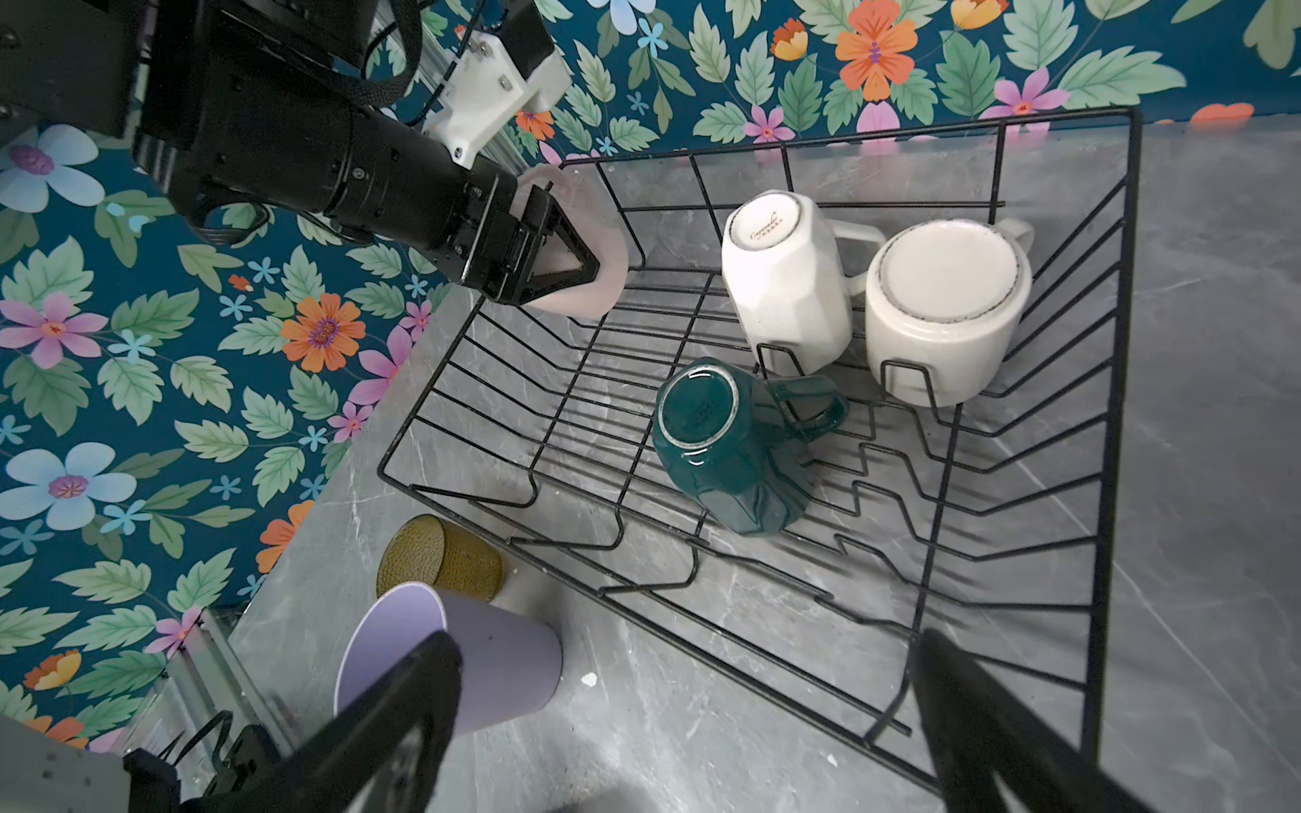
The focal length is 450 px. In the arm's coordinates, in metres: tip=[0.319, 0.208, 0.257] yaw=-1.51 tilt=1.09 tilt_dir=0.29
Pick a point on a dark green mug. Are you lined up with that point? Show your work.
Dark green mug: pixel (729, 442)
Where the gripper would land if it went straight down: (823, 694)
Error right in the image ≈ -0.015 m
Error up in the image ≈ 0.100 m
Image right, in the arm's axes = (cos(yaw), sin(yaw)) = (cos(-1.51), sin(-1.51)) = (0.061, -0.998)
Image up, in the arm's axes = (-sin(yaw), cos(yaw)) = (0.998, 0.061)
Move = error right × image right + error up × image up = -0.015 × (0.061, -0.998) + 0.100 × (0.998, 0.061) = (0.099, 0.021) m
Target = tip + move = (0.319, 0.208) + (0.099, 0.021) = (0.418, 0.229) m
Length of the move = √(0.099² + 0.021²) = 0.101 m
Lined up (within 0.02 m)? 0.101 ≥ 0.02, so no
